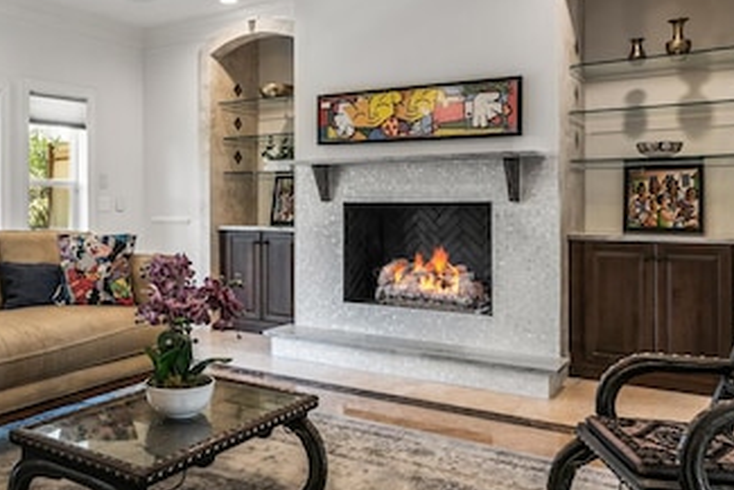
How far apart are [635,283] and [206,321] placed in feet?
10.1

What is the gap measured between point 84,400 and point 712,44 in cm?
446

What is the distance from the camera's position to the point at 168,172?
6203mm

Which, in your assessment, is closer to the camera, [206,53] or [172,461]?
[172,461]

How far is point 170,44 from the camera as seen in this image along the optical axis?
20.0 ft

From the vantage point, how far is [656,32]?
490cm

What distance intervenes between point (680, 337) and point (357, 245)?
212 cm

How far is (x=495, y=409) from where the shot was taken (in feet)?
13.3

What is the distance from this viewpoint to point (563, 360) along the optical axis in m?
4.55

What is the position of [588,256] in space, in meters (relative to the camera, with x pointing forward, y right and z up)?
(4.72, 1.38, -0.05)

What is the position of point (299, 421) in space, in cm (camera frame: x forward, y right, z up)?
(271, -28, -67)

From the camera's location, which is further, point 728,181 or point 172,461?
point 728,181

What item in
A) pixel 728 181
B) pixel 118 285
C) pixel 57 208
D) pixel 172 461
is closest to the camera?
pixel 172 461

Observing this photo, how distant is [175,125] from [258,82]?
94 cm

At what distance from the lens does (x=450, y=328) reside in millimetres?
4875

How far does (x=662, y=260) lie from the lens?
4.57 metres

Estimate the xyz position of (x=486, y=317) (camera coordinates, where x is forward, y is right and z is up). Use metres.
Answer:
(4.77, 0.75, -0.46)

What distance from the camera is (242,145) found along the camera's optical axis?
626cm

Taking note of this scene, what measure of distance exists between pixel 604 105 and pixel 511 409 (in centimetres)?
221

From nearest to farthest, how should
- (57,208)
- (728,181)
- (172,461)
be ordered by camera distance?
(172,461) < (728,181) < (57,208)

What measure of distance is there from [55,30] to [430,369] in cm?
400

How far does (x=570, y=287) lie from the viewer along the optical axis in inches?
187

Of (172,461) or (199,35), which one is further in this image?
(199,35)
